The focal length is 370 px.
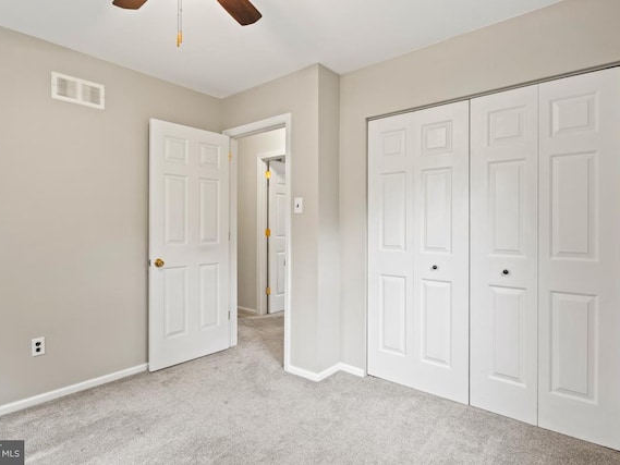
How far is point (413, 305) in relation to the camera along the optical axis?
2744 millimetres

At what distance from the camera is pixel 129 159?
115 inches

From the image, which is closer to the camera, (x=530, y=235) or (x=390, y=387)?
(x=530, y=235)

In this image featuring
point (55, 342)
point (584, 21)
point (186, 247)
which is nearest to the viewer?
point (584, 21)

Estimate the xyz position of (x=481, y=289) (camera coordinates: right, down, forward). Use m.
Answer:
(1.10, 0.36, 2.45)

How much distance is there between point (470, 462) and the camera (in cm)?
192

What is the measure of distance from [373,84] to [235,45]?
106 centimetres

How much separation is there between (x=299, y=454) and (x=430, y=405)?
1.01 meters

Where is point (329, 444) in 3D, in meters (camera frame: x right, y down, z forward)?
(0.10, 1.15, 2.03)

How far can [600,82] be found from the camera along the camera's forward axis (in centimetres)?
205

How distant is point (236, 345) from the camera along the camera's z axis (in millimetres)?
3655

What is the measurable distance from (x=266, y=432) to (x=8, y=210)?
2098 mm

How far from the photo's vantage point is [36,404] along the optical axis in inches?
94.7

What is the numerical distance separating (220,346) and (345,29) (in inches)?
111

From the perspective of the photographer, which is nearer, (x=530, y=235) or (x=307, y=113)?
(x=530, y=235)

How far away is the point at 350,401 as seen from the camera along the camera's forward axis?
2534 millimetres

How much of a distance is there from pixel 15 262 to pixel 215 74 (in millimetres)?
1994

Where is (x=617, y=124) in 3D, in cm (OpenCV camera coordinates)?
(159, -56, 200)

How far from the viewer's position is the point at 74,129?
8.55ft

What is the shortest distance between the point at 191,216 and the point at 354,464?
7.40 feet

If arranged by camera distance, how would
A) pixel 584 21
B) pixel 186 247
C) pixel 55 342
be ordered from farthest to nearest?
pixel 186 247
pixel 55 342
pixel 584 21

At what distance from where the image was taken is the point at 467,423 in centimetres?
228

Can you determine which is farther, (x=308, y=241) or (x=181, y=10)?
(x=308, y=241)
